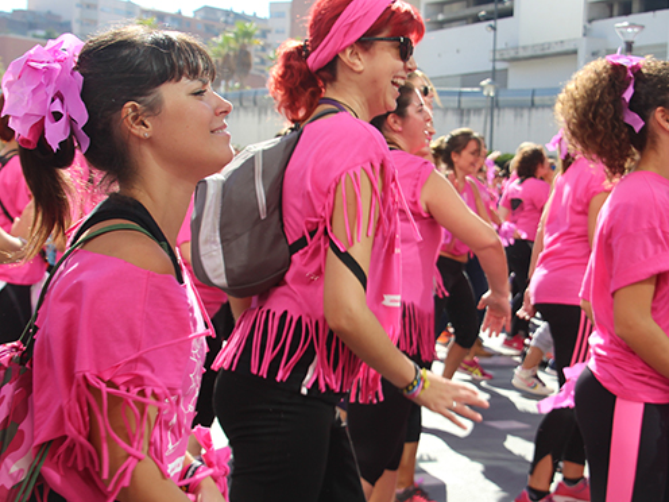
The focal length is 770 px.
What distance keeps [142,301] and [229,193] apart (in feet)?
2.76

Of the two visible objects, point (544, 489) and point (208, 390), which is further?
point (544, 489)

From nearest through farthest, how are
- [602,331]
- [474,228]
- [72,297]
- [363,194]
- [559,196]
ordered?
[72,297], [363,194], [602,331], [474,228], [559,196]

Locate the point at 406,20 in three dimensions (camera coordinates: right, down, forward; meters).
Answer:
(0.22, -0.70, 2.32)

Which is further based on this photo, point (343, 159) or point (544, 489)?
point (544, 489)

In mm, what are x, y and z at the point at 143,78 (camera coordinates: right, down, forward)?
(-386, -349, 1563)

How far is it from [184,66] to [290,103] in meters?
1.03

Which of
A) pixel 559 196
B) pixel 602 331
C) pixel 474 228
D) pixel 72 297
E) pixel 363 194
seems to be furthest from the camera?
pixel 559 196

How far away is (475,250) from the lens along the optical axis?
3476mm

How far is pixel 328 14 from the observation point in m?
2.32

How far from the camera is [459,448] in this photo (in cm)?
525

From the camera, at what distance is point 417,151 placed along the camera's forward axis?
372cm

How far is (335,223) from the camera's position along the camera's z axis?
2.02 m

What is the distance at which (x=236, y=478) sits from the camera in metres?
2.16

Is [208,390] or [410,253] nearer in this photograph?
[208,390]

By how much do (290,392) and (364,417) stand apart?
1.01 metres

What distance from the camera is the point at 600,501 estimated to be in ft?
7.88

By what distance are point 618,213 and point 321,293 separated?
956 millimetres

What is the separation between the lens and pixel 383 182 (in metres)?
2.14

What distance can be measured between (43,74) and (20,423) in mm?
670

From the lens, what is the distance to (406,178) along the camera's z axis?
3.47 meters

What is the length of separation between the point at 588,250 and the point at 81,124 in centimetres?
317

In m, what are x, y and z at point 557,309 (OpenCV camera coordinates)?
(1.19, 0.31, 4.11)
